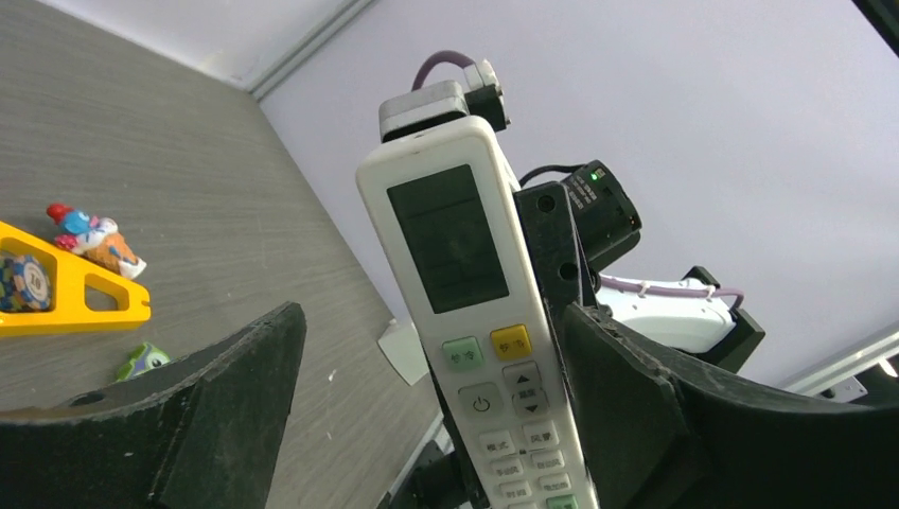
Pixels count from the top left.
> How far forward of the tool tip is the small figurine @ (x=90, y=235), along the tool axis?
roughly 0.164 m
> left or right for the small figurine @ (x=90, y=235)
left
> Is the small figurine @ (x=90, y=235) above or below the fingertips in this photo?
above
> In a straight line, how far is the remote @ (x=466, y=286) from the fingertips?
roughly 0.033 m
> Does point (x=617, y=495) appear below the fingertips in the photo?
yes
